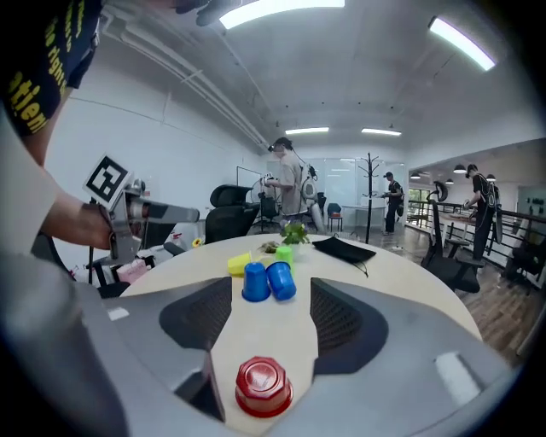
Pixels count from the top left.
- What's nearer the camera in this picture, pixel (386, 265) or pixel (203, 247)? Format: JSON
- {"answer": "pixel (386, 265)"}
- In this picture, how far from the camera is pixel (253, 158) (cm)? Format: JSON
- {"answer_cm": 416}
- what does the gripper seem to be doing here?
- picking up or sorting cups
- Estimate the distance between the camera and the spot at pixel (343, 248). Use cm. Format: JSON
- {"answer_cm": 52}
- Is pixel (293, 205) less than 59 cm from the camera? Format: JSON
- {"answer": false}
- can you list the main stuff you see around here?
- there are red, blue, yellow and green cups, a green leafy thing and a flat black item on a table, with chairs, a coat stand and a few people behind.
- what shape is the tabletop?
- round
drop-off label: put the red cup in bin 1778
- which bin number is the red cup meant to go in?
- bin 1778
